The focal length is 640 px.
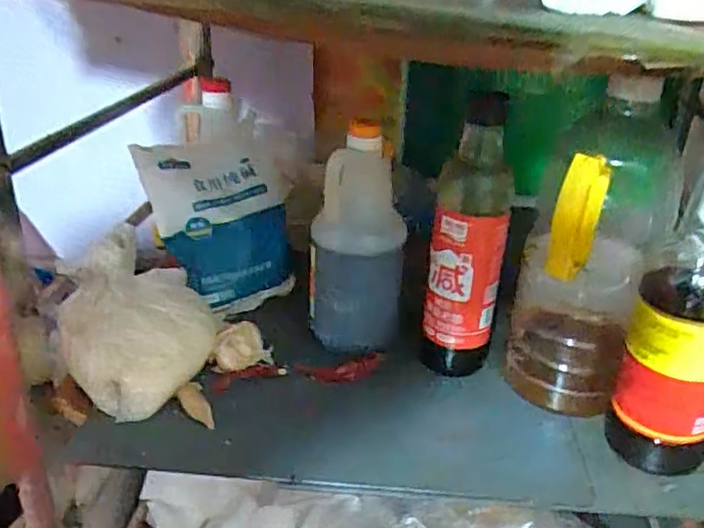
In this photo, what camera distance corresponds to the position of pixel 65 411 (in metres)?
0.53

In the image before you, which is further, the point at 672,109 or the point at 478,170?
the point at 478,170

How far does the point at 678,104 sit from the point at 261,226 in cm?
39.1

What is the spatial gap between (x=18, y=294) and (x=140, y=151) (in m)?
0.17

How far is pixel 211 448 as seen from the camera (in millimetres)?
493

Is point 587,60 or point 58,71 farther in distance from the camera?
point 58,71

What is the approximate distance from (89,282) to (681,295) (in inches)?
17.56

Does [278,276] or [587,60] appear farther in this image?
[278,276]

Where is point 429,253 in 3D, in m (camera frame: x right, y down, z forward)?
(0.067, -0.009, 0.553)

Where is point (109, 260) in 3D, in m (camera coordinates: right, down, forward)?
(-0.192, -0.003, 0.517)

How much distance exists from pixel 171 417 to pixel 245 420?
5.8 centimetres

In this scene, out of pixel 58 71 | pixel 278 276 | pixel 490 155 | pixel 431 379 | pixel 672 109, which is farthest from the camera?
pixel 58 71

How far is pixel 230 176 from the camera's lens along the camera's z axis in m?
0.64

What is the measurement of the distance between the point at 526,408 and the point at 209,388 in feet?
0.90

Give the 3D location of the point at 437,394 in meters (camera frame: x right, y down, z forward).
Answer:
(0.075, 0.115, 0.564)

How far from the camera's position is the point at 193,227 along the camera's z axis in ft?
2.04

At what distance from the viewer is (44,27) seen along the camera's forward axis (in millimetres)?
872

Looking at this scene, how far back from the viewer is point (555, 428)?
0.54m

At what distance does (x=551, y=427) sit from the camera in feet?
1.77

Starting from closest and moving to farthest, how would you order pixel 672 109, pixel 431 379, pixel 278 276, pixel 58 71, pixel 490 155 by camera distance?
pixel 672 109 → pixel 490 155 → pixel 431 379 → pixel 278 276 → pixel 58 71

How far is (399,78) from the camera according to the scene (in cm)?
87.1

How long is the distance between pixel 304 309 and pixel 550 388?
0.26 m

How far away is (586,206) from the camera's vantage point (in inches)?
19.11
